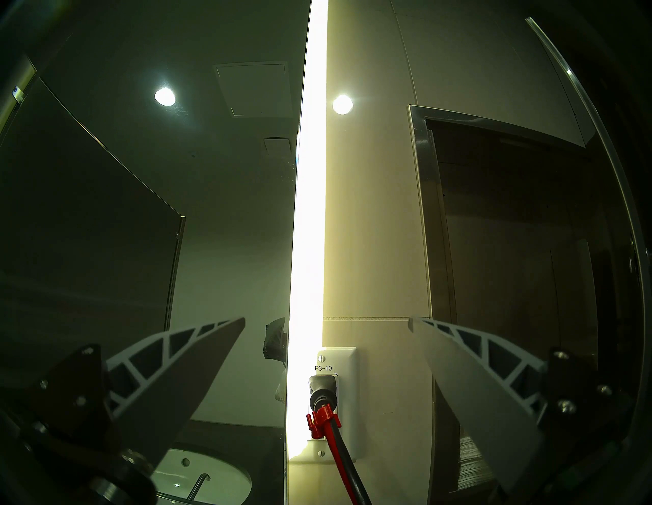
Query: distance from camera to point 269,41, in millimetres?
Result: ~1412 mm
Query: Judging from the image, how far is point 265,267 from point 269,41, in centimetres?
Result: ~147.3 cm
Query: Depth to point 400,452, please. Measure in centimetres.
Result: ~23.5 cm
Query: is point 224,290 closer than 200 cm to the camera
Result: yes
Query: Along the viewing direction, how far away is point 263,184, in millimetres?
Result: ~1618 mm
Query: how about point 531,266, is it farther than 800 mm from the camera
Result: no
